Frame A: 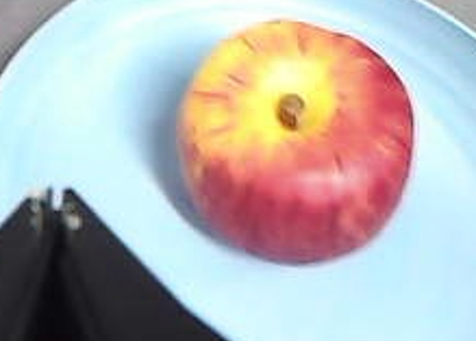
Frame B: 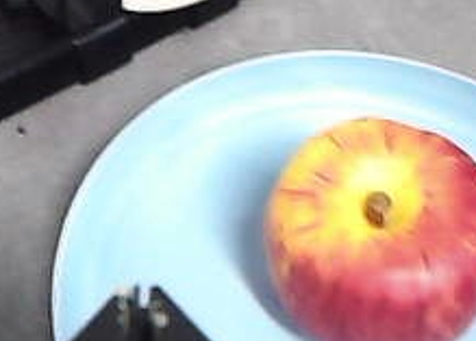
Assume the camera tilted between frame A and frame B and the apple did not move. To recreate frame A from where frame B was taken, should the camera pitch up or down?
Down
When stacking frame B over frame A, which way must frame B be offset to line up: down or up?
Up
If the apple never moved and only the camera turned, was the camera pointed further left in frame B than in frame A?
Yes
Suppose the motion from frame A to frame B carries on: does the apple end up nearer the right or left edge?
Right
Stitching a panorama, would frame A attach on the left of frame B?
No
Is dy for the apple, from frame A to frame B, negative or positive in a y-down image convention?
Positive
